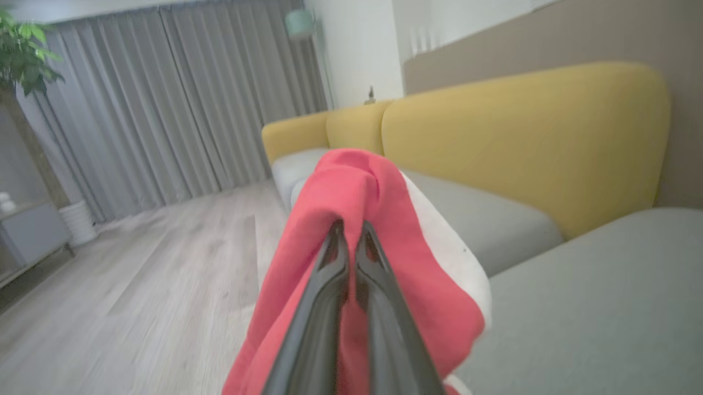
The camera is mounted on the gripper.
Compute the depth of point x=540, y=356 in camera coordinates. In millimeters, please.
Depth: 300 millimeters.
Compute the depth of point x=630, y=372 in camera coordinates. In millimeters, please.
Depth: 259 millimeters.
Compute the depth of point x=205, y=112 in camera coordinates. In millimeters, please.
Depth: 3064 millimeters.
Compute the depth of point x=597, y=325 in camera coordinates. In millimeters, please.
Depth: 319 millimeters.
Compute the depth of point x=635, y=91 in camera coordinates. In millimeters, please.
Depth: 570 millimeters.
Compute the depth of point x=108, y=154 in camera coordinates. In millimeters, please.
Depth: 2832 millimeters.
